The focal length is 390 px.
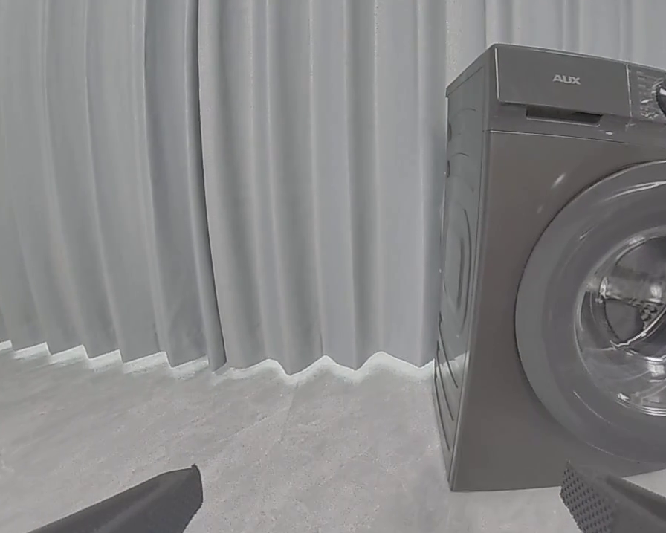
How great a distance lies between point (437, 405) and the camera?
0.970m

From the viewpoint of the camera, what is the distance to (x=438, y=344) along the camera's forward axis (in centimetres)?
98.4

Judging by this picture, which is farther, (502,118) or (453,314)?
(453,314)

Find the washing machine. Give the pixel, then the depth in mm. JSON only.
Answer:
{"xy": [552, 200], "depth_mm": 512}

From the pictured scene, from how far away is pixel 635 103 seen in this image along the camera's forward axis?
441 millimetres

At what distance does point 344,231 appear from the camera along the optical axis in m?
1.077

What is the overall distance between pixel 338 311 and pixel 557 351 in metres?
0.709

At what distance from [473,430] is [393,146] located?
735 millimetres

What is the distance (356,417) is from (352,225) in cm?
52.6

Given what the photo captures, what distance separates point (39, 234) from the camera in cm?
116.0

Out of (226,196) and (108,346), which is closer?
(226,196)

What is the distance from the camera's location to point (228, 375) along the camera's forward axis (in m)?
1.219

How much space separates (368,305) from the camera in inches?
46.09

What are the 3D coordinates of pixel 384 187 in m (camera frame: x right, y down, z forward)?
(0.142, -0.220, 1.059)

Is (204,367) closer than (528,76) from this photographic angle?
No

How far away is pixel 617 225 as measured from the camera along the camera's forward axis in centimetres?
48.9

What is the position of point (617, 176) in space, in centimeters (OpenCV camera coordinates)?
(42.6, -14.1, 48.4)

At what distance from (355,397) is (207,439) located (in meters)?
0.427
